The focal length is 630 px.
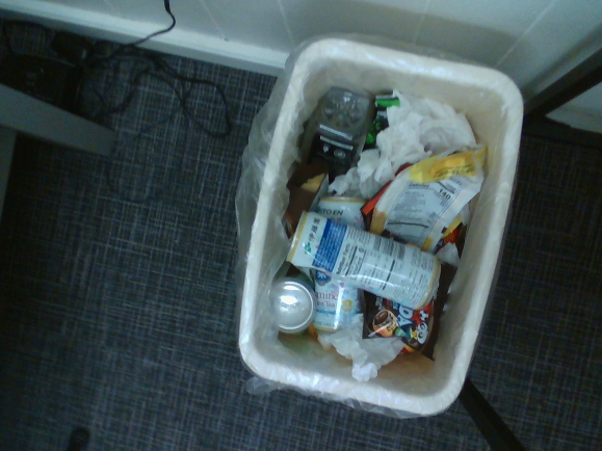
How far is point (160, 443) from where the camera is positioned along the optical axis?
3.335 ft

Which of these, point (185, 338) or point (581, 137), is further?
point (185, 338)

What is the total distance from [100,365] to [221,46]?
0.540 metres

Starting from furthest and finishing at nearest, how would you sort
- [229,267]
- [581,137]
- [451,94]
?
1. [229,267]
2. [581,137]
3. [451,94]

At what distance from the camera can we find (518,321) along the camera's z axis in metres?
0.983

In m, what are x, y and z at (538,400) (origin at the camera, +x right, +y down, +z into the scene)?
(0.366, 0.271, 0.986)

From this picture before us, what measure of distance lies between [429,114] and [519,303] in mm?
458

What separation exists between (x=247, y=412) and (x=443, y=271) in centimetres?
46.8

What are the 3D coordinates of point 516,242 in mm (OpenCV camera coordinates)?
(331, 26, 978)

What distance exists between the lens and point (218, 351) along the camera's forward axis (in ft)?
3.306

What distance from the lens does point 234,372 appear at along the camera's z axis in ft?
3.304

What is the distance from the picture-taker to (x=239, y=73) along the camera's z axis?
0.986m

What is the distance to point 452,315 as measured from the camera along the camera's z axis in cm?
68.0

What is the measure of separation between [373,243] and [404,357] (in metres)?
0.140

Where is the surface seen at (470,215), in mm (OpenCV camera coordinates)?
(184, -11, 689)

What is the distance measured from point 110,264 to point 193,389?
24.1 cm

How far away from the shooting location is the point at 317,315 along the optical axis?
657 millimetres

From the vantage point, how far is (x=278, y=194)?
1.974 feet

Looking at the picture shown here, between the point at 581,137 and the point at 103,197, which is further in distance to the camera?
the point at 103,197

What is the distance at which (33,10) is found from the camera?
958 millimetres

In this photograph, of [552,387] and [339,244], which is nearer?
[339,244]

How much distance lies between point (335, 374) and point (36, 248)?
62.4 cm

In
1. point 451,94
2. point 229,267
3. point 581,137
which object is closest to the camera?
point 451,94
